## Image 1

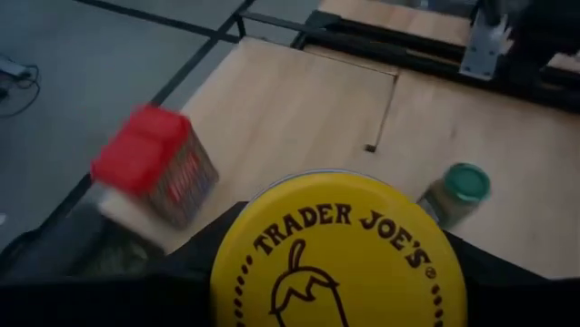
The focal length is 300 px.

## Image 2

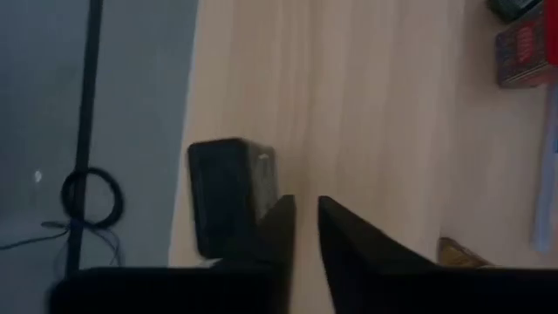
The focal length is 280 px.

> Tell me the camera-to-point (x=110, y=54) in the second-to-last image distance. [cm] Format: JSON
{"answer_cm": 186.8}
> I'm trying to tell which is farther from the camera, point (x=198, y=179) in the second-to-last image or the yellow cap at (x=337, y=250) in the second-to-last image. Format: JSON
{"answer": "point (x=198, y=179) in the second-to-last image"}
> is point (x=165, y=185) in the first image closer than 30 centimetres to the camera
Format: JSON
{"answer": true}
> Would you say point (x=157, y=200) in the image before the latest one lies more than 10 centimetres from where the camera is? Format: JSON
{"answer": true}
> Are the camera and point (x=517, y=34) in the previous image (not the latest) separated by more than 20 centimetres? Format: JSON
{"answer": true}
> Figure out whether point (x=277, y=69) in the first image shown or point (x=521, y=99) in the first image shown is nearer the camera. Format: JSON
{"answer": "point (x=277, y=69) in the first image shown"}
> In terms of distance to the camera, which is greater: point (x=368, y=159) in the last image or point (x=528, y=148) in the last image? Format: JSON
{"answer": "point (x=528, y=148) in the last image"}
